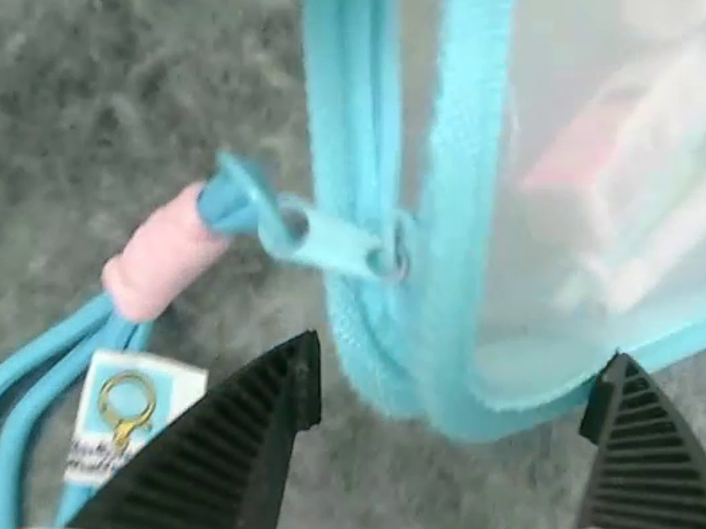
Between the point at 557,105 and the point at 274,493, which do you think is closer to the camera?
the point at 274,493

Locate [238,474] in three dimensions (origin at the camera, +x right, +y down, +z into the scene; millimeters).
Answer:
(-17, 31, 92)

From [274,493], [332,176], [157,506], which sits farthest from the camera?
[332,176]

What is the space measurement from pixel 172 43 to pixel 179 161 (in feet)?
0.10

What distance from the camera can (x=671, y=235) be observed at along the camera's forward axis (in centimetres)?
18.2

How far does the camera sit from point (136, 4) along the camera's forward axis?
15.3cm

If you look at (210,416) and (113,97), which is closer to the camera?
(210,416)

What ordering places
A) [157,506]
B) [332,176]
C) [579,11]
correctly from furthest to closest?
[579,11] → [332,176] → [157,506]

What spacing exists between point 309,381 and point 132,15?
10.2 cm

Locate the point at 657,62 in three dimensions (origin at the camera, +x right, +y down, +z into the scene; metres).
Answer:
(0.089, -0.059, 0.175)

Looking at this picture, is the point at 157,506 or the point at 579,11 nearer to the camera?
the point at 157,506

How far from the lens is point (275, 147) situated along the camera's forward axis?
16.2 centimetres

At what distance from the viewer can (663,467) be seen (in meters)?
0.09

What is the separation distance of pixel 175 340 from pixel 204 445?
0.219 ft

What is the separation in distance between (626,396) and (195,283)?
0.343ft

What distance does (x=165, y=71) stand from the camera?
0.508 ft

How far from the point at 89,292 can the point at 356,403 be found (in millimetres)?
76

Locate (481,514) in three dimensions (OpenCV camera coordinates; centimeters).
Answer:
(3.8, 7.5, 18.1)

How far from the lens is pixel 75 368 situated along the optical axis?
0.15 m

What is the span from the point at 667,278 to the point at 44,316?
17.4 centimetres

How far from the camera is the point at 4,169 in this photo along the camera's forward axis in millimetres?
147

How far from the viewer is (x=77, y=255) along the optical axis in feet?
0.50

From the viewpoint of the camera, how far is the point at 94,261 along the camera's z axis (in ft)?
0.50
